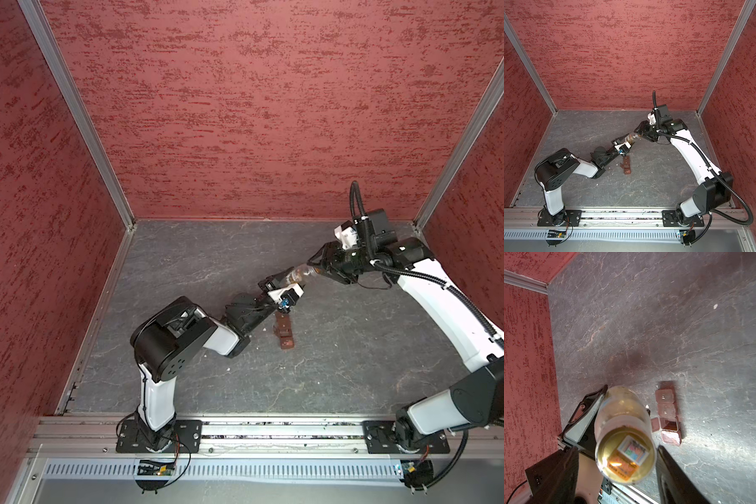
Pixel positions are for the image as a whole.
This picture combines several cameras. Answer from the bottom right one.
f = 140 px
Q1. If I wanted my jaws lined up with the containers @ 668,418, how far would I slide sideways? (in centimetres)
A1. Right: 11.7cm

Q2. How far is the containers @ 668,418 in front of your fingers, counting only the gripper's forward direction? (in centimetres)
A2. 17.2cm

